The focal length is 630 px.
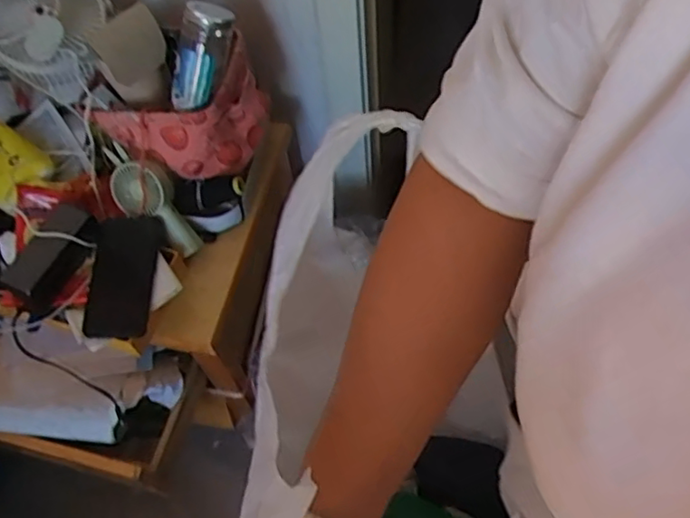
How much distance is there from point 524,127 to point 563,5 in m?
0.06

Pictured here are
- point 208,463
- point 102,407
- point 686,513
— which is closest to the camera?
point 686,513

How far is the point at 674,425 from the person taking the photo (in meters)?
0.21

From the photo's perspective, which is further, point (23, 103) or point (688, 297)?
point (23, 103)

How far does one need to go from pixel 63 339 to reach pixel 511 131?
767mm

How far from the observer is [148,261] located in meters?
1.04

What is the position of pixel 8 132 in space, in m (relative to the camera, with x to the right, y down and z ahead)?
(-0.459, -0.172, 0.854)

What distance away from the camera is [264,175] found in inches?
36.02

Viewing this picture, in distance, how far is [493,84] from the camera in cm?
26.7

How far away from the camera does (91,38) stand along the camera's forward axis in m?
0.83

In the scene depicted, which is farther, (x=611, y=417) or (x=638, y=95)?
(x=611, y=417)

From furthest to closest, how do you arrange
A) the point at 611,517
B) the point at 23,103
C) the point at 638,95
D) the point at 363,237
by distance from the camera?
the point at 363,237
the point at 23,103
the point at 611,517
the point at 638,95

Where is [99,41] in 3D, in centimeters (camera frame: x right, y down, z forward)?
(-32.7, -29.0, 83.3)

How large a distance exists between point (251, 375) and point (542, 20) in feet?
2.79

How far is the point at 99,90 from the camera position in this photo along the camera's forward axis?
79.0 centimetres

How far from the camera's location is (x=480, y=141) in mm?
288

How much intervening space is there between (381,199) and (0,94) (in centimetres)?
62.1

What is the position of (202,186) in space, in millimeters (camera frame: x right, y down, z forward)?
(-196, -100, 862)

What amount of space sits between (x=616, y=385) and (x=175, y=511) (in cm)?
116.9

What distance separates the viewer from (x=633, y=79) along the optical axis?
19.1 cm

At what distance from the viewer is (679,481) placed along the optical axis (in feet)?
0.70

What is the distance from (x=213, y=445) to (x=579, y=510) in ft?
3.53

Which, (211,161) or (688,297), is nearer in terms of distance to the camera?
(688,297)
